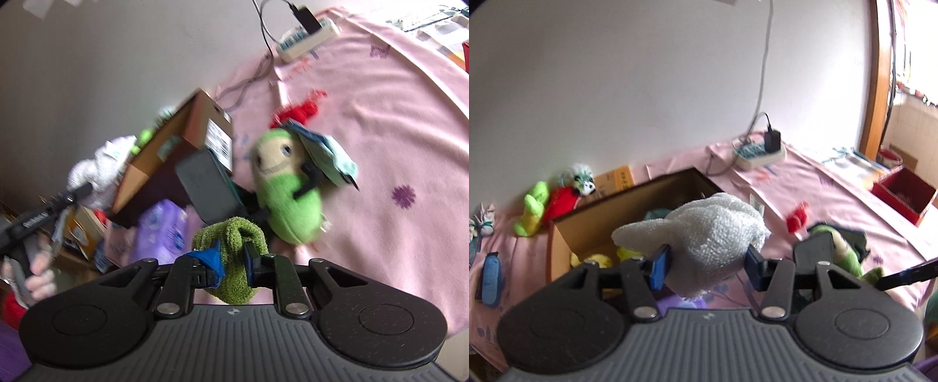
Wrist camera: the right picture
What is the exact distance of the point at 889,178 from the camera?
22.29 inches

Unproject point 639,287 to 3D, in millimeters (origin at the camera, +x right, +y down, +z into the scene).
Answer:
(-27, 35, 73)

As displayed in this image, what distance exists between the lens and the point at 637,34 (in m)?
0.488

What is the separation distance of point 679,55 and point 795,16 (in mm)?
567

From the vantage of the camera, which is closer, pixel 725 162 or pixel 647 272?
pixel 647 272

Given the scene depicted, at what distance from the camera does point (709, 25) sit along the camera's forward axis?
1.830 ft

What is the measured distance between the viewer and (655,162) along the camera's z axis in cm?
72.6

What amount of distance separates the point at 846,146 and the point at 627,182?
1355mm

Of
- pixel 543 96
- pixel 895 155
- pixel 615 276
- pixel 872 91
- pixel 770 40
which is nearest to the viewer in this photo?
pixel 615 276

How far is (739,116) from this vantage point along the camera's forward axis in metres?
0.797

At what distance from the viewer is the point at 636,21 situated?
0.460 metres

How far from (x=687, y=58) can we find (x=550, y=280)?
0.688 metres

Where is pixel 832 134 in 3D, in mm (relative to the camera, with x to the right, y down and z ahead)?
(717, -355, 1114)

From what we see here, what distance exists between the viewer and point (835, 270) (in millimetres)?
82

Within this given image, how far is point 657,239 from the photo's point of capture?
139mm

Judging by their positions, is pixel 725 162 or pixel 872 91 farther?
pixel 872 91

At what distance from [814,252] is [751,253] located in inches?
7.23

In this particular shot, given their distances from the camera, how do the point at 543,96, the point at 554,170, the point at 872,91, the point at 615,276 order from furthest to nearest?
1. the point at 872,91
2. the point at 554,170
3. the point at 543,96
4. the point at 615,276

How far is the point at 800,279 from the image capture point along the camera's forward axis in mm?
88

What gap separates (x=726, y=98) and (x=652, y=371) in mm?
803

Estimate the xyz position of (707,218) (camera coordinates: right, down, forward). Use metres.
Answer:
(-0.002, 0.014, 0.129)

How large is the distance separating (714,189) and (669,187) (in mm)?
108

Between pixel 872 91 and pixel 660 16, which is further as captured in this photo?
pixel 872 91
